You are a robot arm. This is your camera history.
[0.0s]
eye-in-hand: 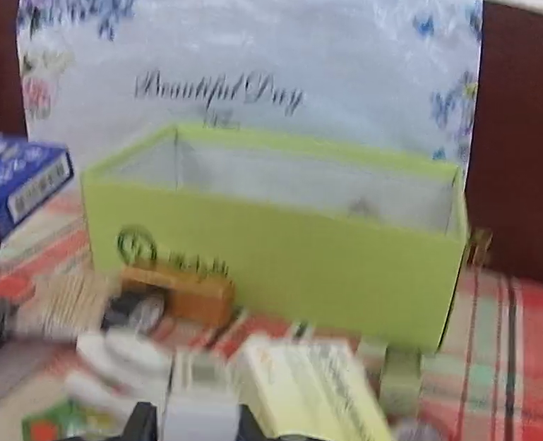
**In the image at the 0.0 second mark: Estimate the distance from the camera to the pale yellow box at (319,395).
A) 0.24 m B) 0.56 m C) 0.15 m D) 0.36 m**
A

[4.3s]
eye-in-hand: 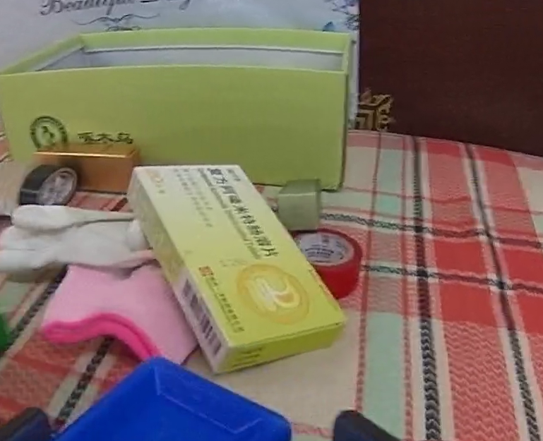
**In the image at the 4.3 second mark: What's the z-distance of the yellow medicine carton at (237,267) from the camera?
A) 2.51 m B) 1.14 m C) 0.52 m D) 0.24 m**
D

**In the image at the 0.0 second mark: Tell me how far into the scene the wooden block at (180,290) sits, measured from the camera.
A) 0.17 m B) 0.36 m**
B

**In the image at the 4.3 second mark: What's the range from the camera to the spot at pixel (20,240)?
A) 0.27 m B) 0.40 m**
A

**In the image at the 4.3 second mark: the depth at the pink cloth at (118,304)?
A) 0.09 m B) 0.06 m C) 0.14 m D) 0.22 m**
D

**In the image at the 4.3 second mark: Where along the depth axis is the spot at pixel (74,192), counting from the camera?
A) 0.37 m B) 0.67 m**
A

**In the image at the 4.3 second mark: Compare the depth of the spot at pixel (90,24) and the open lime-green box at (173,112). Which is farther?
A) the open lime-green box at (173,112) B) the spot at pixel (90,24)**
B

